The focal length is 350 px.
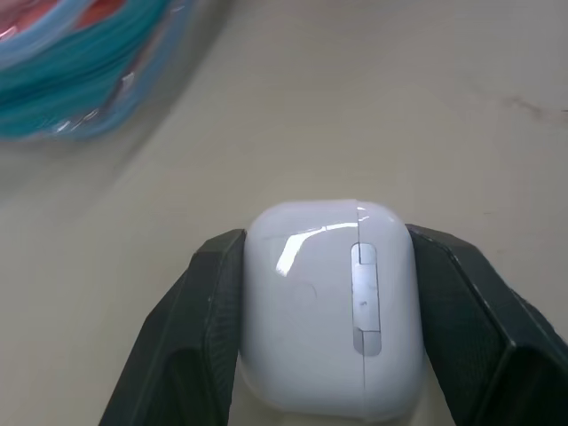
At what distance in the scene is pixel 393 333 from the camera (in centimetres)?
7.8

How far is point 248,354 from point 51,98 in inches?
3.88

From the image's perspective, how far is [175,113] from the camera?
0.439ft

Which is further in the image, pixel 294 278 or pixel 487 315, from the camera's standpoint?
pixel 294 278

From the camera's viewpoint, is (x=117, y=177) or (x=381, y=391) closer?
(x=381, y=391)

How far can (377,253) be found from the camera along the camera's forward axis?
0.085 m

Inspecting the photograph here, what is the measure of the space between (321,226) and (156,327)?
4.6 centimetres

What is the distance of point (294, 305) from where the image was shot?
0.082m

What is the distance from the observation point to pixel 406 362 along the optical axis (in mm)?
77

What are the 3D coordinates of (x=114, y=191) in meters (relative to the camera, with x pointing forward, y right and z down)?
(0.126, -0.061, -0.008)

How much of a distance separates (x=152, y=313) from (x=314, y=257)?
1.54 inches

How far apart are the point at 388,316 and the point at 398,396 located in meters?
0.017

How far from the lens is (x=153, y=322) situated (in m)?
0.065

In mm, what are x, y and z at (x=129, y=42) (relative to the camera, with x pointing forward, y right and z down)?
(113, -50, -56)

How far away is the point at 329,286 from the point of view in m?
0.083

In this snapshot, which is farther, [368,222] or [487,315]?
[368,222]

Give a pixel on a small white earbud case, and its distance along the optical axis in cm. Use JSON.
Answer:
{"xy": [324, 311], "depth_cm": 8.1}

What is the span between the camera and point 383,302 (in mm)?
80
